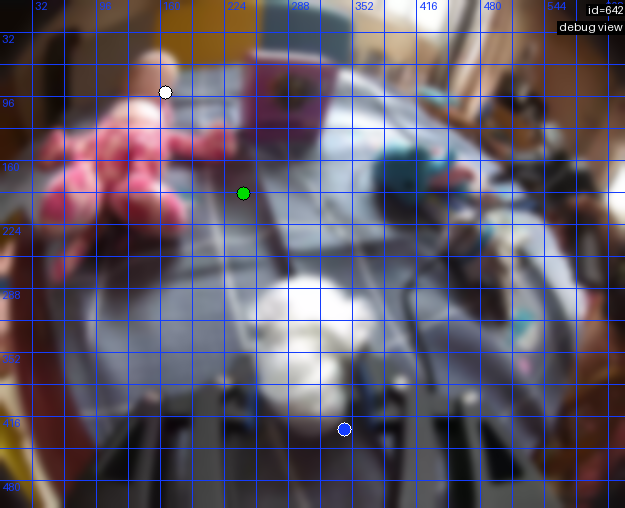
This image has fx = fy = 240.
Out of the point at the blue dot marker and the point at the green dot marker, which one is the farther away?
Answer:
The point at the green dot marker.
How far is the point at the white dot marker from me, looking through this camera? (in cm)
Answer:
About 18.6 centimeters.
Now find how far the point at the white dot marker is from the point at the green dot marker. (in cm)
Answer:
About 18.4 centimeters.
